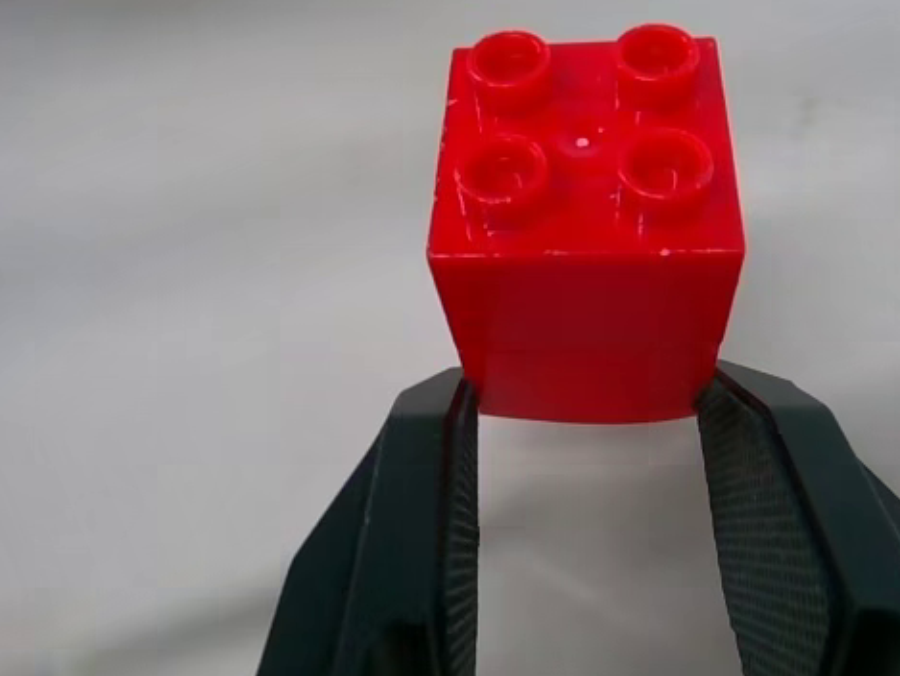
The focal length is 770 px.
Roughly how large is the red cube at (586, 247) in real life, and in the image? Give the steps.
Physical size ≈ 4.6 cm
Opposite edges: (586, 43), (586, 421)
Size in the image = 421 − 43 = 378 px
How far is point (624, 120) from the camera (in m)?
0.08
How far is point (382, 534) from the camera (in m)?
0.07
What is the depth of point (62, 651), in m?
0.11
